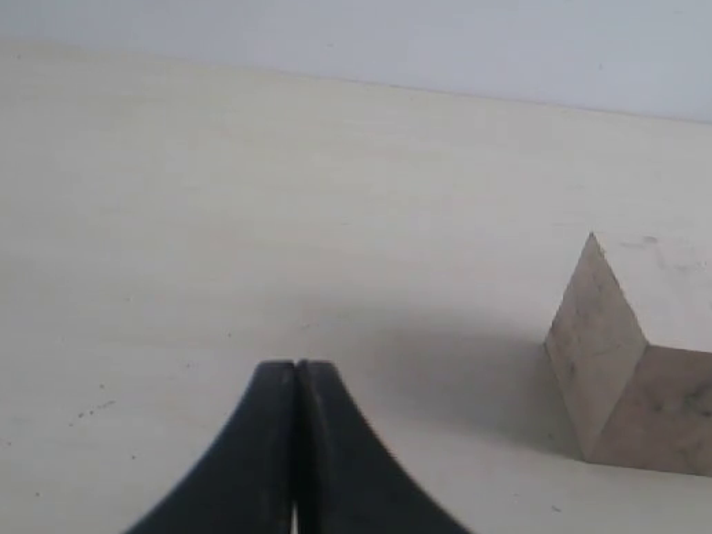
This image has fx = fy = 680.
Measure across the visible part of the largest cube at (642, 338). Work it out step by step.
Real size ≈ 10.4 cm
Edges: (642, 238), (642, 467)
Apparent size = 467 − 238 = 229 px
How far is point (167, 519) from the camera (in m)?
0.070
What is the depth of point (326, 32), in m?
0.647
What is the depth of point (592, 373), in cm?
31.5
